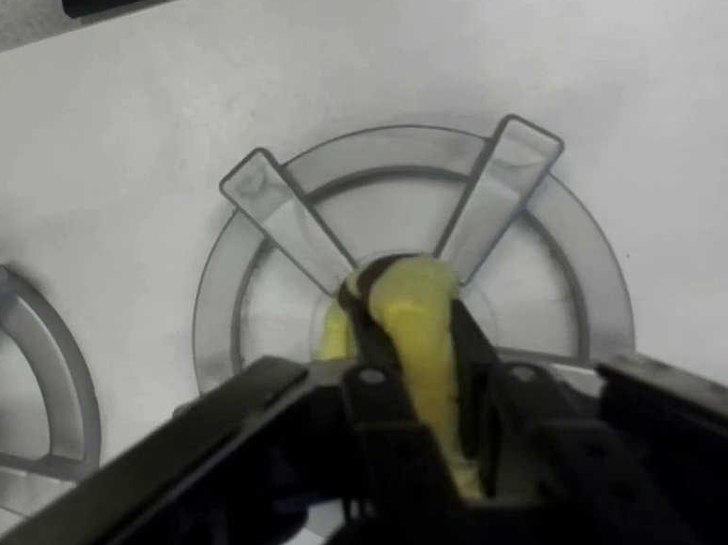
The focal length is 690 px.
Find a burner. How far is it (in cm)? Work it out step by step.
Pixel: (558, 295)
Edges: (210, 256), (611, 249)
Span in the image = sqrt((611 - 210)^2 + (256 - 249)^2) = 401 px
Actual span: about 11.7 cm
Distance = focal length * actual span / span in the image = 690 * 11.7 / 401 = 20.1 cm
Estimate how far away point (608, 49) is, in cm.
20.4
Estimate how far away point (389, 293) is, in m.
0.159
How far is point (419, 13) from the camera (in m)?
0.214
